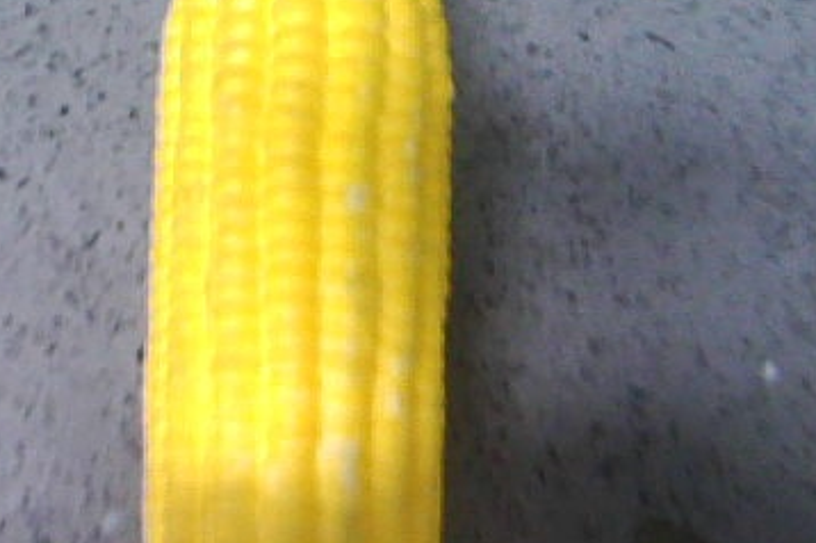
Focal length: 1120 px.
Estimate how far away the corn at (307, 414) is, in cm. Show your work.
True span ≈ 4.6 cm
Endpoints: (147, 410), (441, 419)
Apparent span = sqrt((441 - 147)^2 + (419 - 410)^2) = 294 px
Distance = focal length * true span / apparent span = 1120 * 4.6 / 294 = 17.5 cm
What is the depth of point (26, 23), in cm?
21.9
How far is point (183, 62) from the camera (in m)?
0.18
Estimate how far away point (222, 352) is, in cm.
16.7
